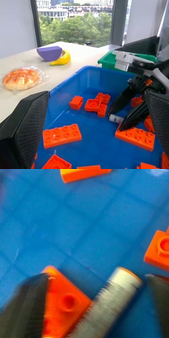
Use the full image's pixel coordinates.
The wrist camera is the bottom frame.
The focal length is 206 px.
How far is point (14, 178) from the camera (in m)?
0.146
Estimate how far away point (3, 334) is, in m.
0.062
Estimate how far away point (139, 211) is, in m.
0.121
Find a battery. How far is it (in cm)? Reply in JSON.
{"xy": [101, 312], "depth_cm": 9.9}
